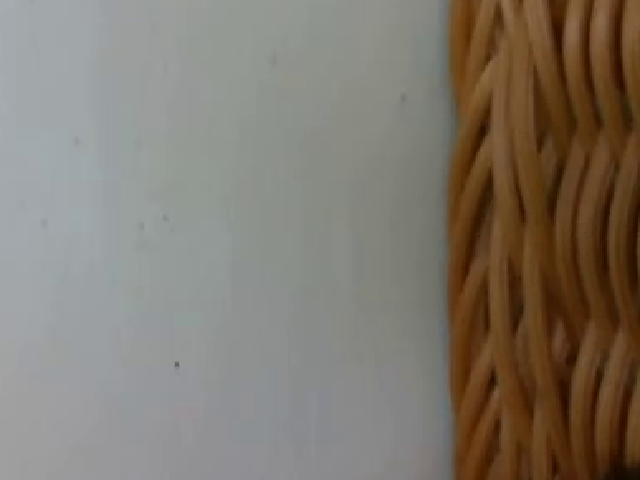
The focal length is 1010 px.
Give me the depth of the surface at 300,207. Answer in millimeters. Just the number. 145
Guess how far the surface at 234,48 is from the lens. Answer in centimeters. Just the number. 13.6
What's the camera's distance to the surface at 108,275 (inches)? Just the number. 5.0
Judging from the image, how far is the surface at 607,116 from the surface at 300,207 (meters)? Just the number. 0.044
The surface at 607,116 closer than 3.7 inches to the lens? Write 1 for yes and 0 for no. 0
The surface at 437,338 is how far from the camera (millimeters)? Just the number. 165
